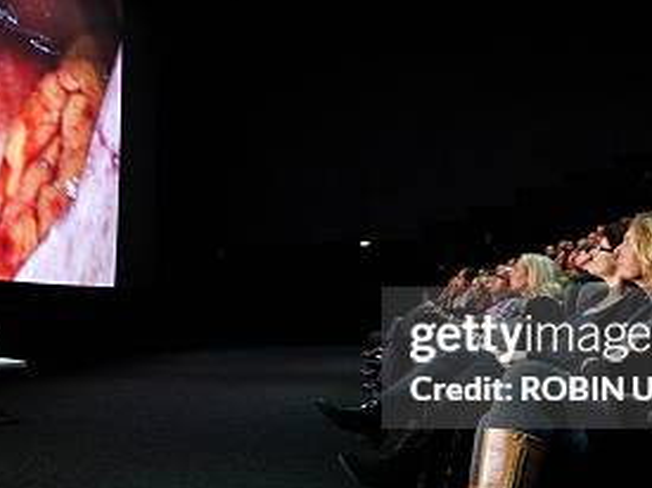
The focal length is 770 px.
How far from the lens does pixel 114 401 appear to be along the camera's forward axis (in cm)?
520

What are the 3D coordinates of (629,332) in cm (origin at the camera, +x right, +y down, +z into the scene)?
(68, 20, 183)

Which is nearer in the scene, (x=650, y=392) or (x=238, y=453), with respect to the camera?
(x=650, y=392)

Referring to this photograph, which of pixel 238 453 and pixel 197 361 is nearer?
pixel 238 453

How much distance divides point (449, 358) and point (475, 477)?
1494mm

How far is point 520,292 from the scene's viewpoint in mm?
3850

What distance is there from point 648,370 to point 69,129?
18.8 feet

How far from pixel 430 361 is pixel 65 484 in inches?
58.3

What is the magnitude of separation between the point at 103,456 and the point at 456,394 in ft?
5.57

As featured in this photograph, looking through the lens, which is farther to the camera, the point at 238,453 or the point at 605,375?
the point at 238,453

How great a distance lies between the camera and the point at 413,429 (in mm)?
2297

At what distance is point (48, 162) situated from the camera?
236 inches

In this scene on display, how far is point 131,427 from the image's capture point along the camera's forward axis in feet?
13.8

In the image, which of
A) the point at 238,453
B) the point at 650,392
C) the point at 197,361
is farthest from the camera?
the point at 197,361

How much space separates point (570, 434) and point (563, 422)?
1.3 inches

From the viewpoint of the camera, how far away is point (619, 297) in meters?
2.63

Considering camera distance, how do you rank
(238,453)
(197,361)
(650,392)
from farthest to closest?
(197,361) → (238,453) → (650,392)

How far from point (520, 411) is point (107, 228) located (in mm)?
6738

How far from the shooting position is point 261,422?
14.8 ft

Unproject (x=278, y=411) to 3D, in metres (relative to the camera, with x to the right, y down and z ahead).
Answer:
(-0.32, 1.06, 4.98)

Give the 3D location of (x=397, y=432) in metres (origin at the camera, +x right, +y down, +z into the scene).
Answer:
(0.23, 0.64, 2.71)

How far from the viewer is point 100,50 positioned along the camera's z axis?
7.28 meters

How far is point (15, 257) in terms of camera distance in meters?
5.54
